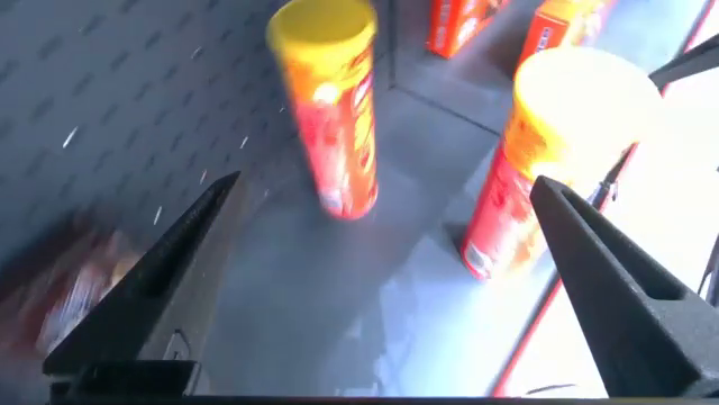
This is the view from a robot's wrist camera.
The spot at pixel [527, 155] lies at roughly 21cm from the camera.
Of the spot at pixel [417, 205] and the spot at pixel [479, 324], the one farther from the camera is the spot at pixel [417, 205].
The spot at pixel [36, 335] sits 23cm from the camera.
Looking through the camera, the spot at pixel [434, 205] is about 40cm away.
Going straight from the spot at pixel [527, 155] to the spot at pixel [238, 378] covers 29cm.
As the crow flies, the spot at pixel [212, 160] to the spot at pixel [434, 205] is 23cm.
